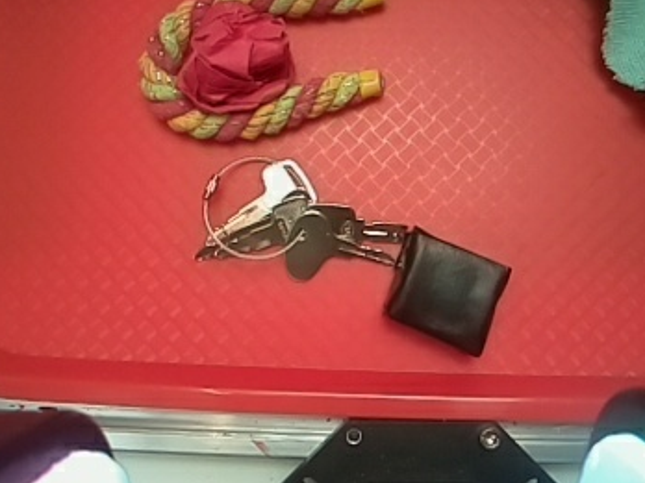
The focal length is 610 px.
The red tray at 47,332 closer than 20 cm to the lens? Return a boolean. false
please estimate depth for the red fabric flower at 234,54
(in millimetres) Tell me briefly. Measured from the camera, the red fabric flower at 234,54 is 277 mm away.
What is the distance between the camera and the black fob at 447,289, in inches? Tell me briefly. Measured from the camera, the black fob at 447,289 is 10.5 in away.
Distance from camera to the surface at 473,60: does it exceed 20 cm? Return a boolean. true
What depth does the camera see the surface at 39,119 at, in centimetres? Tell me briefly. The surface at 39,119 appears at a camera distance of 30.1 cm.
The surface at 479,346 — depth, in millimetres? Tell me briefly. The distance from the camera to the surface at 479,346 is 269 mm.
